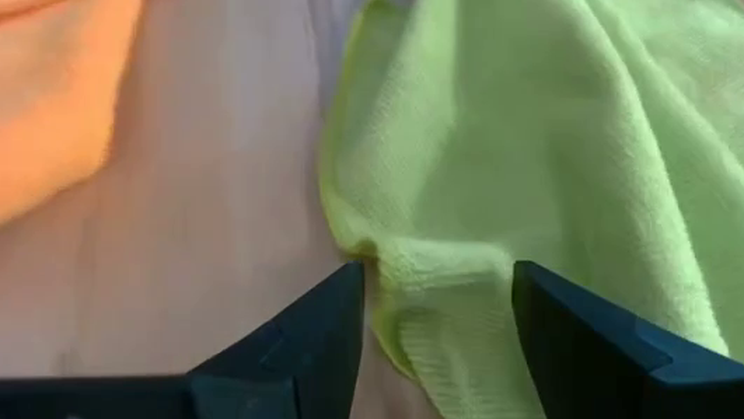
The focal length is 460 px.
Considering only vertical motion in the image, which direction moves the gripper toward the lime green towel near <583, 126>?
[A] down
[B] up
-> B
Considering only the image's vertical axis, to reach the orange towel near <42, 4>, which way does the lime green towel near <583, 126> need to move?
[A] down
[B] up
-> B
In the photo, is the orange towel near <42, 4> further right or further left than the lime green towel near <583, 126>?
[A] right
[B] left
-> B
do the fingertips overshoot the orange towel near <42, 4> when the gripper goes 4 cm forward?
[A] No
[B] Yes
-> A
